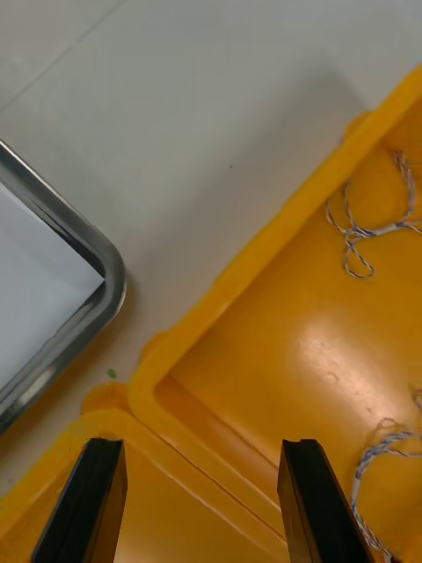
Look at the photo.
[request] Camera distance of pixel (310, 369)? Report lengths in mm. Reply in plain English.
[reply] The estimated depth of pixel (310, 369) from the camera is 296 mm.
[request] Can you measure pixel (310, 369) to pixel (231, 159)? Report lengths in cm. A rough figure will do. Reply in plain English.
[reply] The segment joining pixel (310, 369) and pixel (231, 159) has a length of 19 cm.
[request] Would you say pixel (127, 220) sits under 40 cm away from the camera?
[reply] yes
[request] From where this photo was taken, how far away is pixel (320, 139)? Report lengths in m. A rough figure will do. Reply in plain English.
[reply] Pixel (320, 139) lies at roughly 0.29 m from the camera.
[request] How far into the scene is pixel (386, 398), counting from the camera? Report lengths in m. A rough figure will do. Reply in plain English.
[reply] The camera is separated from pixel (386, 398) by 0.31 m.
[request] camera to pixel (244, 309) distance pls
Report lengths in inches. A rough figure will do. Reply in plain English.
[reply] From the viewpoint of this photo, pixel (244, 309) is 11 in away.
